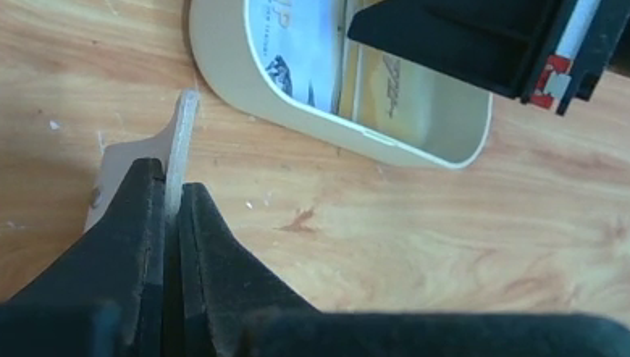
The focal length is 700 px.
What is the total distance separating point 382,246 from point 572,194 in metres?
0.250

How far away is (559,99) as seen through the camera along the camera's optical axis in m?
0.278

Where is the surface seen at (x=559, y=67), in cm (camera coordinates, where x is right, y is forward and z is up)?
(8.9, 27.6, 4.2)

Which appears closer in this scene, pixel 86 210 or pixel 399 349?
pixel 399 349

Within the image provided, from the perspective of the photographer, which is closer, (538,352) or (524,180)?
(538,352)

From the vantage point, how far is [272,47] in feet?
1.056

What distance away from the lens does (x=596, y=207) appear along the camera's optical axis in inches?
24.82

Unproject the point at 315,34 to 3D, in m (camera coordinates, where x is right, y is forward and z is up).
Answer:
(0.000, 0.346, 0.071)

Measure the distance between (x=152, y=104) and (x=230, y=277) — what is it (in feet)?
0.676

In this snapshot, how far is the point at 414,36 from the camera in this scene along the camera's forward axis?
0.314 meters

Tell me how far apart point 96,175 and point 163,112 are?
4.3cm

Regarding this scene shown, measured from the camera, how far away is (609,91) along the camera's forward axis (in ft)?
2.151

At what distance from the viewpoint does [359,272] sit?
1.286 feet

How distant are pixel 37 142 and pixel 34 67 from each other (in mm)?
28

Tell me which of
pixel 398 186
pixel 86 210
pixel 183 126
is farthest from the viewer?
pixel 398 186

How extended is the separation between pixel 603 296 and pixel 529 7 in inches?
16.00

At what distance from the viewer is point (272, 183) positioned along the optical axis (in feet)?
1.117

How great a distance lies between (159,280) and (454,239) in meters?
0.385

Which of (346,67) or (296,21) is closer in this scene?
(296,21)

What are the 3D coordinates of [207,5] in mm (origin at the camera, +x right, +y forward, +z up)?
(-44, 281, 71)

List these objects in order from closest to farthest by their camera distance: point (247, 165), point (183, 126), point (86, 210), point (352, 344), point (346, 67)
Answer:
point (352, 344) → point (183, 126) → point (86, 210) → point (247, 165) → point (346, 67)

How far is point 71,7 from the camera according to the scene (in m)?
0.255

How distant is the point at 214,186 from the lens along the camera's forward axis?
313 mm
